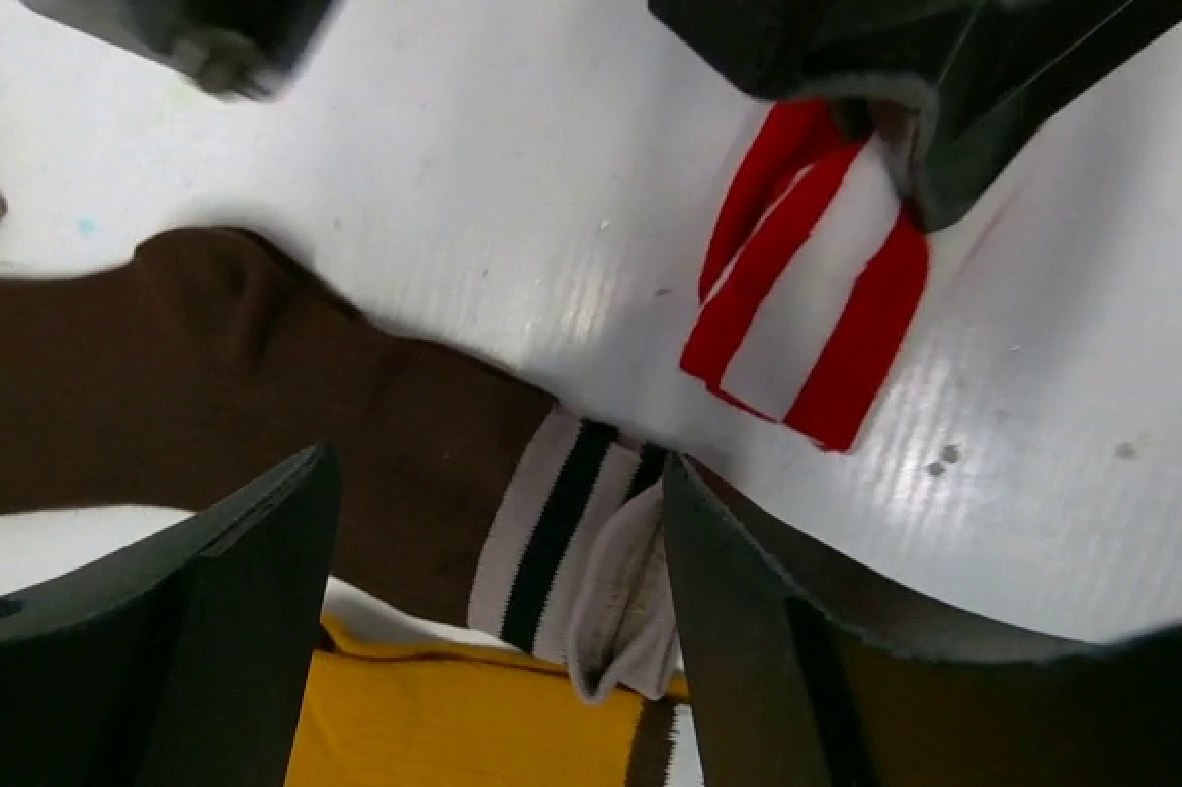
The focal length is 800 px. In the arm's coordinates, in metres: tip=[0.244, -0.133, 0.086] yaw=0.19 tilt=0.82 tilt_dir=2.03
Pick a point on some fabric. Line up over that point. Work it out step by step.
Fabric: at (434, 747)
Where the gripper would land: (584, 412)
Error right in the picture ~ -0.044 m
Error up in the picture ~ -0.105 m
Picture right, in the arm's axes = (cos(yaw), sin(yaw)) = (cos(0.19), sin(0.19)) = (0.982, 0.189)
Picture up, in the arm's axes = (-sin(yaw), cos(yaw)) = (-0.189, 0.982)
Move = error right * picture right + error up * picture up = -0.044 * (0.982, 0.189) + (-0.105) * (-0.189, 0.982) = (-0.023, -0.111) m
Goal = tip + move = (0.244, -0.133) + (-0.023, -0.111) = (0.221, -0.244) m
Distance to move = sqrt((-0.023)**2 + (-0.111)**2) = 0.113 m
Lined up before the move (within 0.02 m)? 0.113 >= 0.02, so no
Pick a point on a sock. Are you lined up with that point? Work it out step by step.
Sock: at (154, 379)
Where the gripper would land: (584, 412)
Error right in the picture ~ -0.137 m
Error up in the picture ~ 0.005 m
Picture right, in the arm's axes = (cos(yaw), sin(yaw)) = (cos(0.19), sin(0.19)) = (0.982, 0.189)
Picture up, in the arm's axes = (-sin(yaw), cos(yaw)) = (-0.189, 0.982)
Move = error right * picture right + error up * picture up = -0.137 * (0.982, 0.189) + 0.005 * (-0.189, 0.982) = (-0.135, -0.021) m
Goal = tip + move = (0.244, -0.133) + (-0.135, -0.021) = (0.109, -0.154) m
Distance to move = sqrt((-0.135)**2 + (-0.021)**2) = 0.137 m
Lined up (within 0.02 m)? 0.137 >= 0.02, so no
